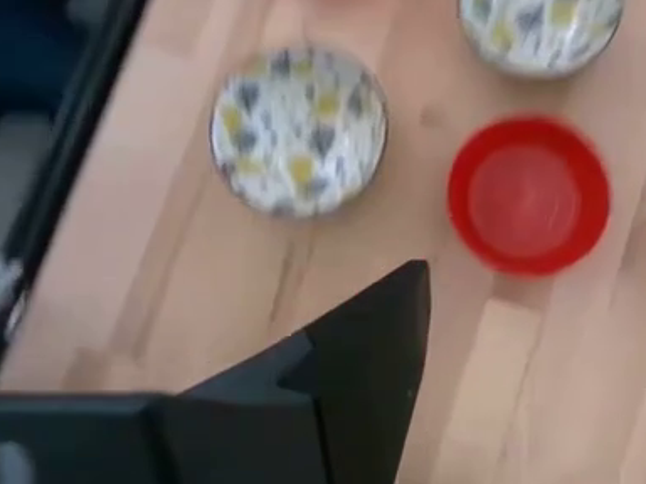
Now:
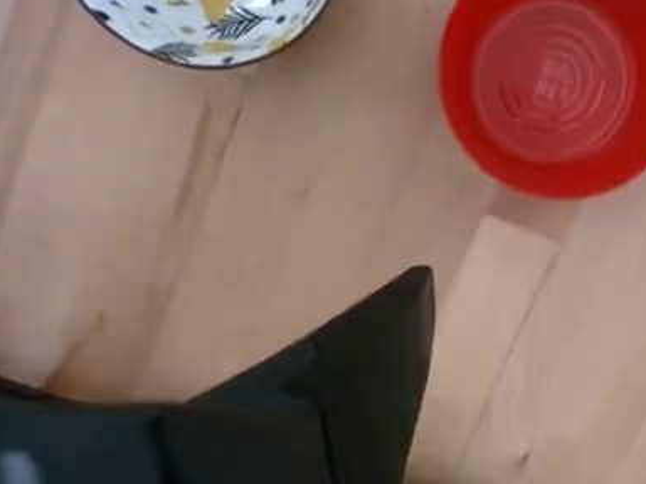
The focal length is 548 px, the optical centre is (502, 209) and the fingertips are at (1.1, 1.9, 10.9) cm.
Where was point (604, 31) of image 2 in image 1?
[550, 162]
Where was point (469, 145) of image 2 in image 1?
[471, 246]
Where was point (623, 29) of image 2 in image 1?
[562, 161]
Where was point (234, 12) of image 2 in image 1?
[313, 182]
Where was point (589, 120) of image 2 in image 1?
[551, 222]
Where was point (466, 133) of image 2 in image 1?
[469, 239]
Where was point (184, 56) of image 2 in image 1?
[289, 213]
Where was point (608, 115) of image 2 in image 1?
[563, 218]
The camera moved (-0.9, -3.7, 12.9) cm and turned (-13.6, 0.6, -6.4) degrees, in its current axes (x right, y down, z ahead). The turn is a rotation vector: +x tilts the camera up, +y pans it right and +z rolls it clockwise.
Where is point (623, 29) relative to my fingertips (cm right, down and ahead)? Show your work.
In image 1: (562, 161)
Lens distortion: small
Corrected for the turn = (562, 161) rotated by (13.6, -0.6, 6.4) degrees = (572, 32)
Shift in x = 572 - 623 = -51 px
Pixels from centre = 572 - 502 = 70 px
Depth = (focal length * move right - pixels from centre * move ahead) / shift = (548 * (-0.9) - 70 * 12.9) / (-51) = (-493.2 - 903) / (-51) = -1396.2 / (-51) = 27.4 cm
Right of the camera = (x - centre x) * depth / focal length = (623 - 502) * 27.4 / 548 = 6.0 cm
Down from the camera = (y - centre y) * depth / focal length = (29 - 209) * 27.4 / 548 = -9.0 cm
Offset = (right, down, depth) - fingertips = (6.0, -9.0, 27.4) - (1.1, 1.9, 10.9) = (4.9, -10.9, 16.5) cm
Is that point where the fingertips would close? no
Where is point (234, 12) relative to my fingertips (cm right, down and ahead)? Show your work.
In image 1: (313, 182)
Lens distortion: small
Corrected for the turn = (313, 182) rotated by (13.6, -0.6, 6.4) degrees = (310, 25)
Shift in x = 310 - 234 = 76 px
Pixels from centre = 310 - 502 = -192 px
Depth = (focal length * move right - pixels from centre * move ahead) / shift = (548 * (-0.9) - (-192) * 12.9) / 76 = (-493.2 - (-2476.8)) / 76 = 1983.6 / 76 = 26.1 cm
Right of the camera = (x - centre x) * depth / focal length = (234 - 502) * 26.1 / 548 = -12.8 cm
Down from the camera = (y - centre y) * depth / focal length = (12 - 209) * 26.1 / 548 = -9.4 cm
Offset = (right, down, depth) - fingertips = (-12.8, -9.4, 26.1) - (1.1, 1.9, 10.9) = (-13.9, -11.3, 15.2) cm
Is that point where the fingertips would close? no
